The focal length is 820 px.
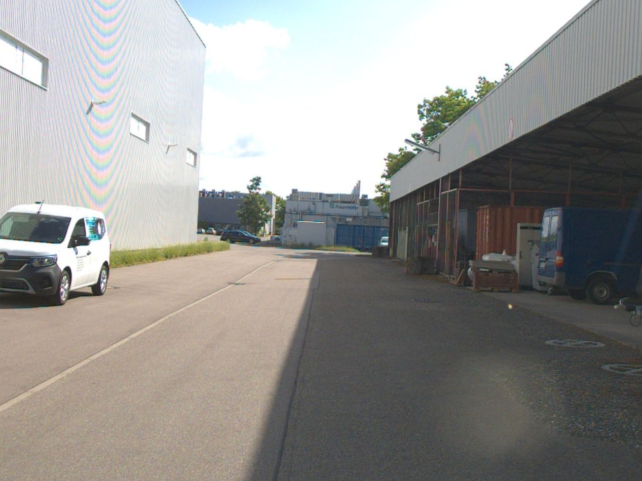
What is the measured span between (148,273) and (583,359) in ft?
61.9

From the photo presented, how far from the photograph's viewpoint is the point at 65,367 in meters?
9.14

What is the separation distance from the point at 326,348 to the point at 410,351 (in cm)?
113

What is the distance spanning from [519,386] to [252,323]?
6.03m

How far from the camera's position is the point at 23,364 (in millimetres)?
9051

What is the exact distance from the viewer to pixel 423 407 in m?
7.42

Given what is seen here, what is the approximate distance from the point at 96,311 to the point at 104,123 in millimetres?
21292

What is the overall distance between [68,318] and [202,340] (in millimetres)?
3015

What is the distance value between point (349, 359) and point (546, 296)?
1328 centimetres

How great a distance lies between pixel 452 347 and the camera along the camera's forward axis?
11.6 metres

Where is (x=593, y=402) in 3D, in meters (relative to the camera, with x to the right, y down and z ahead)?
(2.54, 1.44, 7.79)

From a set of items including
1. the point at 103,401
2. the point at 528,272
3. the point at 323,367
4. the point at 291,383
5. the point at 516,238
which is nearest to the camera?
the point at 103,401

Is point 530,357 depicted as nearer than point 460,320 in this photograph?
Yes

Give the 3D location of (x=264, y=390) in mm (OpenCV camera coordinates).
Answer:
(-561, 1404, 8032)

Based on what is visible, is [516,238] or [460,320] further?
[516,238]

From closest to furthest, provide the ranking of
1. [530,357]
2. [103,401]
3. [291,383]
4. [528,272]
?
[103,401] → [291,383] → [530,357] → [528,272]

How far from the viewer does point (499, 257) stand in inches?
1057

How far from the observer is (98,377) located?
8.58 meters

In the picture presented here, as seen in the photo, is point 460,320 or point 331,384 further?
point 460,320

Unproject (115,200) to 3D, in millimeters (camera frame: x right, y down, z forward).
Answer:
(-9351, -1733, 36725)

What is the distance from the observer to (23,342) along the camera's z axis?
1063 cm

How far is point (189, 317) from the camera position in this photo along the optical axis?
1482 cm

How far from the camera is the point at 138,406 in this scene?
24.0 feet
